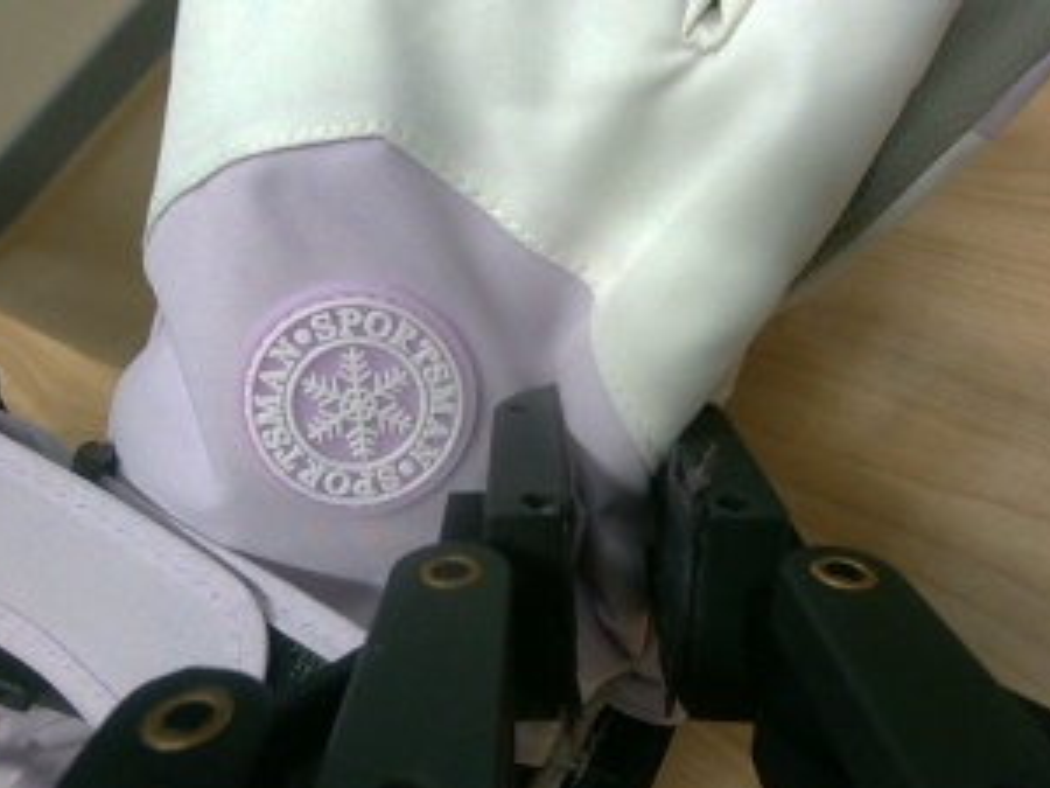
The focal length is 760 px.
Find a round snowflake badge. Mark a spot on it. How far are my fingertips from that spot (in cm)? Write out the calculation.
Where the fingertips would meet: pixel (587, 464), depth ≈ 11.2 cm
Round snowflake badge: pixel (365, 401), depth ≈ 9.4 cm
Ahead = object depth − fingertip depth = 9.4 − 11.2 = -1.8 cm
Right of the fingertips ≈ -2.9 cm
Down from the fingertips ≈ -0.9 cm
Total distance = √(ahead² + right² + down²) = √((-1.8)² + (-2.9)² + (-0.9)²) = 3.5 cm
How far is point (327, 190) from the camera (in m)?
0.09
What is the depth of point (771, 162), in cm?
8.2
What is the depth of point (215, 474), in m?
0.10
